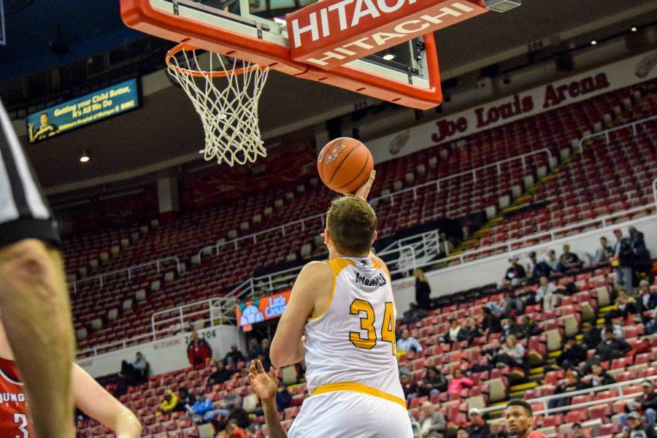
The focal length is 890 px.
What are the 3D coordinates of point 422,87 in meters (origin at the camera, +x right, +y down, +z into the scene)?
(0.75, -1.06, 7.16)

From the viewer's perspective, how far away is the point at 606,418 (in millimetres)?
10898

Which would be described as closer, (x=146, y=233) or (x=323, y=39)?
(x=323, y=39)

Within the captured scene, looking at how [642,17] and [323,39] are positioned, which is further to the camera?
[642,17]

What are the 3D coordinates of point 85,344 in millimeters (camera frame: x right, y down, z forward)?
(-6278, 3257, 23109)

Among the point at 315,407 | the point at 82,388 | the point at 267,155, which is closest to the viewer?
the point at 82,388

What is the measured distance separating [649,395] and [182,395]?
9899mm

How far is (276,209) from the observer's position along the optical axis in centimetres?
2627

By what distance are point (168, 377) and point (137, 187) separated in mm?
11531

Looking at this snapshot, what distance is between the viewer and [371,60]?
698 centimetres

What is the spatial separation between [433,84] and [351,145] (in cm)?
303

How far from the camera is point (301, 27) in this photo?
664 cm

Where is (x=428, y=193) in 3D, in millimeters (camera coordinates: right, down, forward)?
(2511, -653, 22516)

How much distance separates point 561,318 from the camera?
546 inches

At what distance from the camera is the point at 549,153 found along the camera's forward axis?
21.3 metres

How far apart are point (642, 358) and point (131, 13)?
8.76 metres

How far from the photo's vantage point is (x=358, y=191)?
4059 millimetres

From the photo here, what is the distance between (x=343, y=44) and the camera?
645cm

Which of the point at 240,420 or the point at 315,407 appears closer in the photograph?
the point at 315,407

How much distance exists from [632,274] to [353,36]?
9.52 meters

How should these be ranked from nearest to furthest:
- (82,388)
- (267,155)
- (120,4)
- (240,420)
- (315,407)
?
(82,388) → (315,407) → (120,4) → (240,420) → (267,155)

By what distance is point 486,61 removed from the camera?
23.7 metres

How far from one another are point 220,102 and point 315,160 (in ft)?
51.4
